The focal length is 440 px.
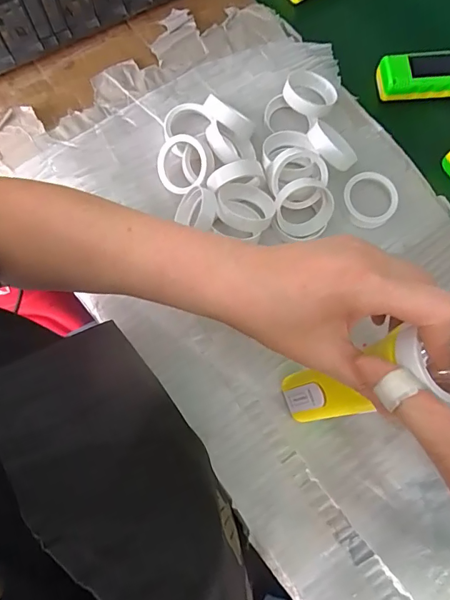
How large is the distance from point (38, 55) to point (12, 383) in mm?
380

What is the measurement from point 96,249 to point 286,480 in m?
0.243

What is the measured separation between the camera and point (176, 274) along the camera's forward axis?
262mm

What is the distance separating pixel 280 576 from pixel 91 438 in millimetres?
244

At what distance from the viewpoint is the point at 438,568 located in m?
0.354

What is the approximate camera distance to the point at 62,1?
0.459 m

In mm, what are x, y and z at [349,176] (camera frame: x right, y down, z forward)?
(118, -116, 414)

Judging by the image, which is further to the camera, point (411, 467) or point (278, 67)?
point (278, 67)

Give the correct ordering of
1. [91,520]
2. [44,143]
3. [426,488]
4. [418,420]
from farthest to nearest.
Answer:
[44,143]
[426,488]
[418,420]
[91,520]

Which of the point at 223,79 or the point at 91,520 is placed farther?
the point at 223,79

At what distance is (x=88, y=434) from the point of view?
20.7cm

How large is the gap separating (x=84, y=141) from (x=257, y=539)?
1.292ft

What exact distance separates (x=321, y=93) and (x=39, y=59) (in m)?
0.282

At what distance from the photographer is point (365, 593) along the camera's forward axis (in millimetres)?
350

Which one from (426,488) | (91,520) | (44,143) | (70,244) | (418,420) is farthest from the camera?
(44,143)

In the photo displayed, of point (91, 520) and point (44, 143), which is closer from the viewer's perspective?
point (91, 520)

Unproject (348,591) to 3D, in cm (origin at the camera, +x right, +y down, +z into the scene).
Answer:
(10.0, 23.5, 35.0)

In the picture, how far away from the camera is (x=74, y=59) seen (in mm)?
451

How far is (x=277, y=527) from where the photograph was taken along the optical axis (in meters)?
0.362

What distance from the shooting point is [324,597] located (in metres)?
0.350

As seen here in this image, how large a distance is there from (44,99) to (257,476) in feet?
1.339

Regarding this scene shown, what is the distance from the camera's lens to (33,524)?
165 millimetres

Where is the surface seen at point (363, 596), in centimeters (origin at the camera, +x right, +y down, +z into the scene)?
(11.1, 23.7, 34.9)
